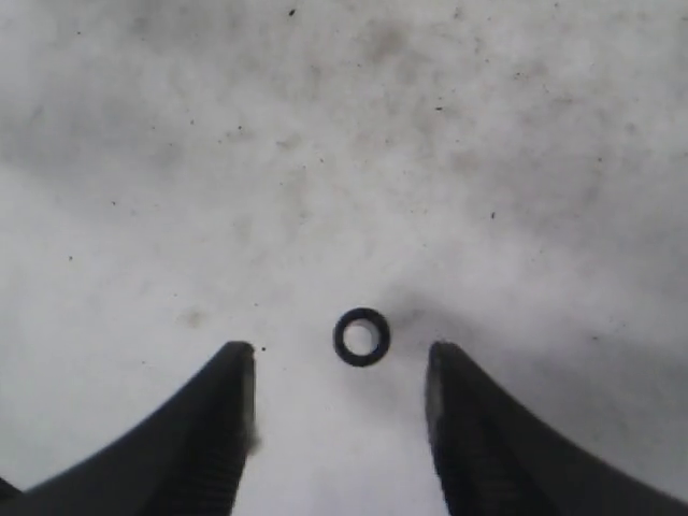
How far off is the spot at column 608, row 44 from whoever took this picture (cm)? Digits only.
18.4
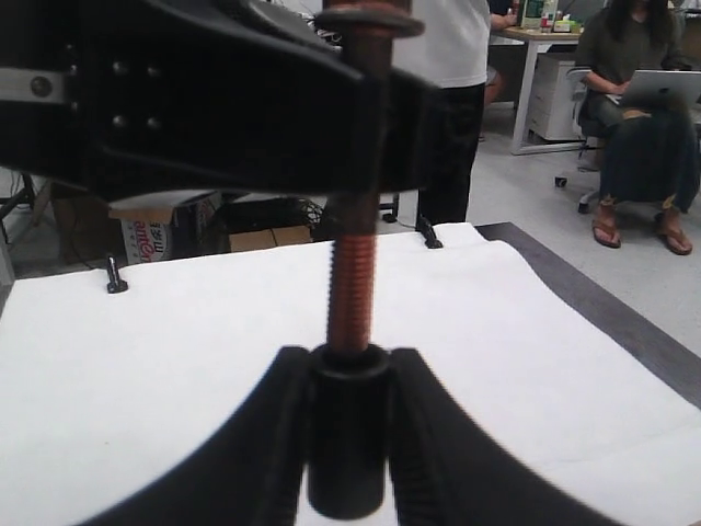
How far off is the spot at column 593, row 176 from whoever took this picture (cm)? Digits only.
314.0
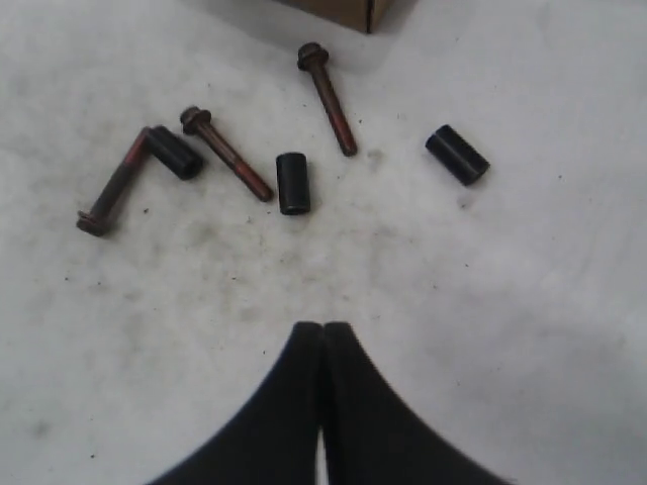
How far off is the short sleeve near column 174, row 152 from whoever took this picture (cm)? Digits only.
29.4
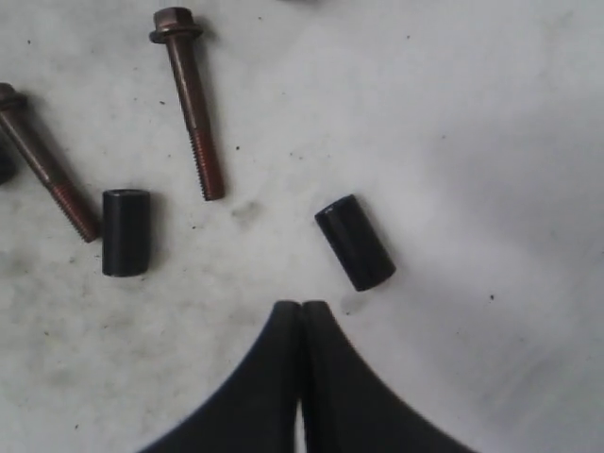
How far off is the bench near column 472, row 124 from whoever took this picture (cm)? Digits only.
17.6
